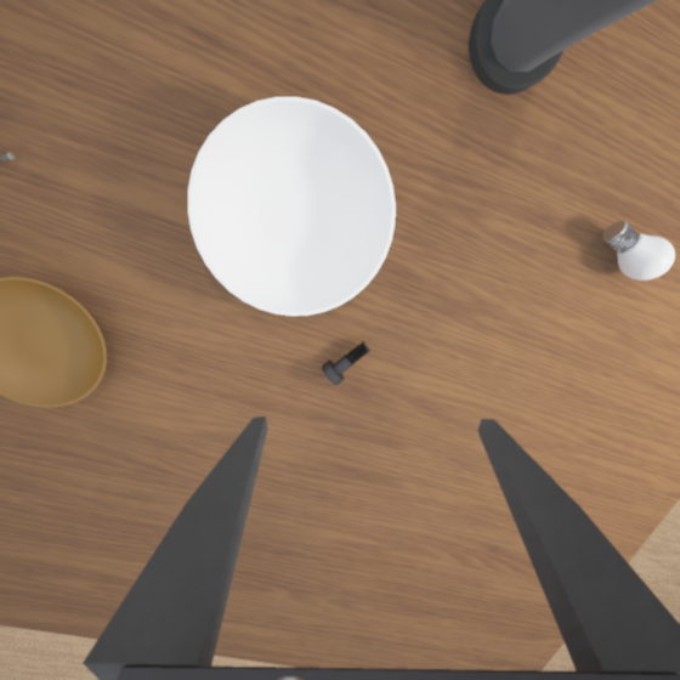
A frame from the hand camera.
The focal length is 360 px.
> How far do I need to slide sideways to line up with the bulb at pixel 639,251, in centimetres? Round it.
right 31 centimetres
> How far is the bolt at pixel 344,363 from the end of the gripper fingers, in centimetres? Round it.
approximately 31 centimetres
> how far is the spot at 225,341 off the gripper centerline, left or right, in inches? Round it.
left 6 inches
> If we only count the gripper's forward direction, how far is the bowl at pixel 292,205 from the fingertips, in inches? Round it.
approximately 12 inches
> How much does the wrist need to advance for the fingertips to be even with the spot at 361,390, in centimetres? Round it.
approximately 28 centimetres
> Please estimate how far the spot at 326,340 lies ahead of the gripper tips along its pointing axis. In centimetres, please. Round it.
approximately 29 centimetres
